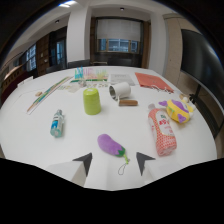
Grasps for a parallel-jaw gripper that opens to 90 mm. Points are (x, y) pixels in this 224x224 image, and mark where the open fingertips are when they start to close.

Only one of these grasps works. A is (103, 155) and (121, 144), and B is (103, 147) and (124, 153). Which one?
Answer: A

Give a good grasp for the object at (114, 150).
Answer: [[105, 156], [119, 143]]

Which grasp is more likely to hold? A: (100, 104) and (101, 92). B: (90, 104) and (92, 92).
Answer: B

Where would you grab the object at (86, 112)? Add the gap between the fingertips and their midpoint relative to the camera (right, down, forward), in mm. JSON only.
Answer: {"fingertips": [[80, 100], [102, 97]], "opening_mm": 83, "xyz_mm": [-78, -53, 322]}

